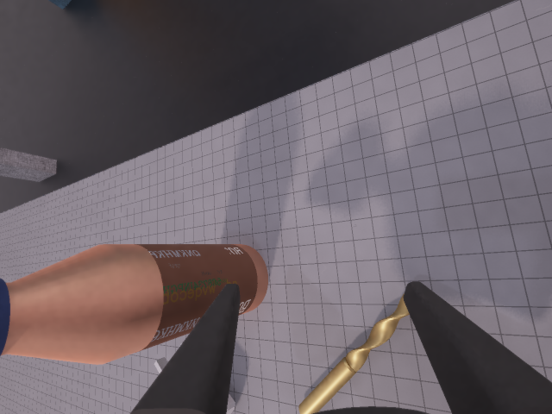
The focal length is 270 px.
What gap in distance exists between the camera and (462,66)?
16.1 centimetres

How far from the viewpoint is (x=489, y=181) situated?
0.148 meters

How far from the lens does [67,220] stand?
0.394 metres

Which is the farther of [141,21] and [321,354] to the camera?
[141,21]

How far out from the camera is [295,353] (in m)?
0.193

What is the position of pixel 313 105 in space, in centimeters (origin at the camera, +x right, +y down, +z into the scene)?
(2.9, -7.9, 20.9)

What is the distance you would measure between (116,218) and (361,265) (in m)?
0.296

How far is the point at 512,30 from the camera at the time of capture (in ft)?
0.494

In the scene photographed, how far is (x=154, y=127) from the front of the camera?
141.2cm

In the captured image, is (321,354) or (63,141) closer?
(321,354)

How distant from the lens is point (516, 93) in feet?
0.481

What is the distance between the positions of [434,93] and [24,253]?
2.034 ft

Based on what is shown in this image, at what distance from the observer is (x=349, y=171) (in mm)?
188

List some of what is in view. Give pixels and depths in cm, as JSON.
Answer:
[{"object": "bottle", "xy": [122, 298], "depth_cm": 11.5}]

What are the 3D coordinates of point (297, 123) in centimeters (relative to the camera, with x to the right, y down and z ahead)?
(1.7, -6.6, 21.5)

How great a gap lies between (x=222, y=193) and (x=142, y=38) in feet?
5.913

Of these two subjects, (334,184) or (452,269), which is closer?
(452,269)

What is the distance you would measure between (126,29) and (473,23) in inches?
82.93
